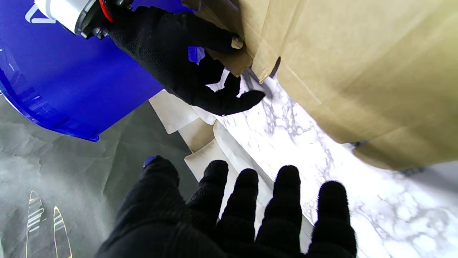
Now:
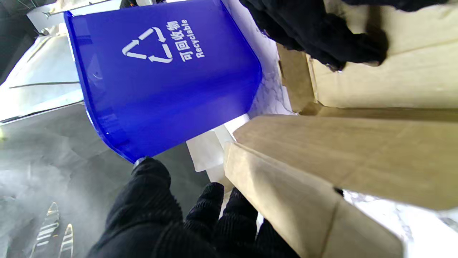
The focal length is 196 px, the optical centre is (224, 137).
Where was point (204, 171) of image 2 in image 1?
[176, 132]
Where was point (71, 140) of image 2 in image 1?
[28, 126]
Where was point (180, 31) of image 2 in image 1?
out of view
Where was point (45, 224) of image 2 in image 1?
[31, 212]
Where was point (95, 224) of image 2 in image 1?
[81, 201]
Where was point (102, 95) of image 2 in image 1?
[18, 76]
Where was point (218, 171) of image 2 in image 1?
[189, 129]
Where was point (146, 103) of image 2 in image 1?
[71, 76]
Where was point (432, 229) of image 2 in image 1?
[341, 149]
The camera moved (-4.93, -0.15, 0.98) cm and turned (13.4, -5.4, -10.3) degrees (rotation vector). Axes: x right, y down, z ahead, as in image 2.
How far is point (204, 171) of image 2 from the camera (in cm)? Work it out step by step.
Same point in image 1: (176, 132)
Lens distortion: small
Corrected for the turn = (176, 132) rotated by (-13.4, 5.4, 10.3) degrees = (192, 171)
Shift in x = 192 - 204 = -12 px
Pixels from centre = 192 - 224 = -32 px
Depth = (focal length · move right - pixels from centre · move ahead) / shift = (196 · (-4.93) - (-32) · 0.98) / (-12) = (-966.28 - (-31.36)) / (-12) = -934.92 / (-12) = 77.9 cm
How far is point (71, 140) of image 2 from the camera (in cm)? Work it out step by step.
Same point in image 1: (28, 126)
Lens distortion: small
Corrected for the turn = (28, 126) rotated by (-13.4, 5.4, 10.3) degrees = (63, 140)
Shift in x = 63 - 71 = -8 px, too small to triangulate
Depth ≈ 87.4 cm
